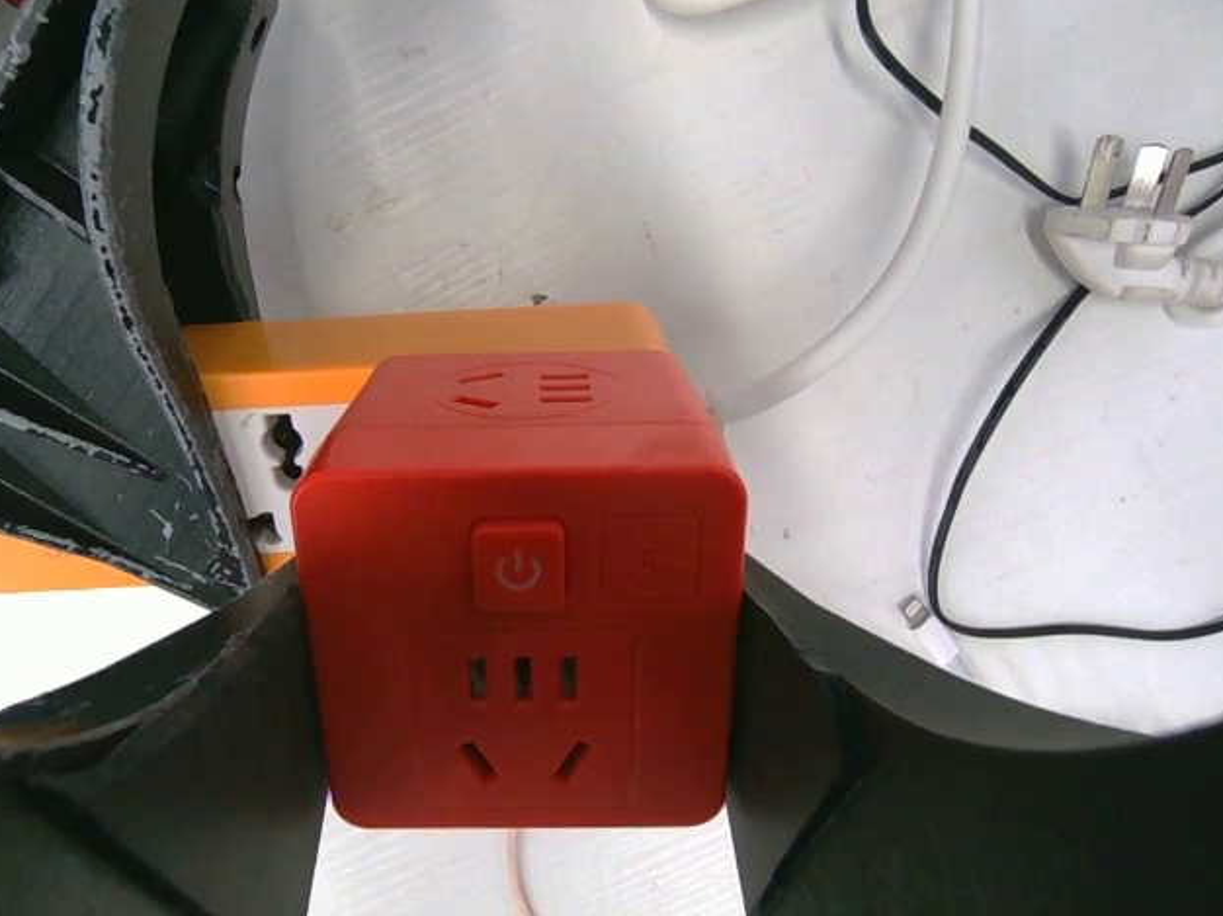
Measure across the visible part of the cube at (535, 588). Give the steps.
True size ≈ 5.4 cm
Edge pixels: (301, 588), (741, 588)
Size in pixels = 741 - 301 = 440 px
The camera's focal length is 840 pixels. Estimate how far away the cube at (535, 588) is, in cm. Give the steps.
Depth = focal length * true size / size in pixels = 840 * 5.4 / 440 = 10.3 cm
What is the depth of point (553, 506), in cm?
9.9
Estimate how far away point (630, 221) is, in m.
0.24
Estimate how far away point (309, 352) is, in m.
0.15
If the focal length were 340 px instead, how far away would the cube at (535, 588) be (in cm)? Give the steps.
Depth = focal length * true size / size in pixels = 340 * 5.4 / 440 = 4.2 cm
